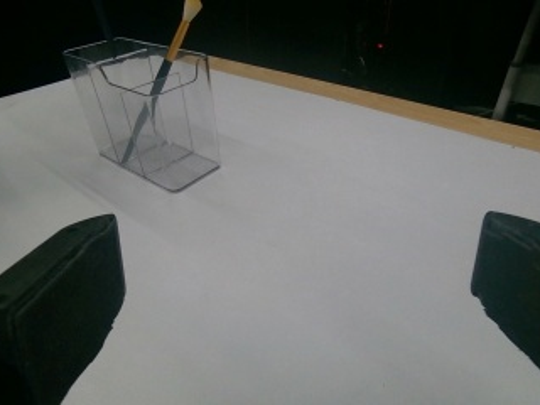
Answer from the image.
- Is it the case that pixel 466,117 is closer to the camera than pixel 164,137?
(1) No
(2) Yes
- 1
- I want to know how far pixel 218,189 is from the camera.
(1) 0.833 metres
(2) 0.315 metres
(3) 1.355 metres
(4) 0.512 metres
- 2
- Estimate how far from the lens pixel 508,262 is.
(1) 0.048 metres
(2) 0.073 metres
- 2
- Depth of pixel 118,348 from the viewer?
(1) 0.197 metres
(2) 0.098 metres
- 1
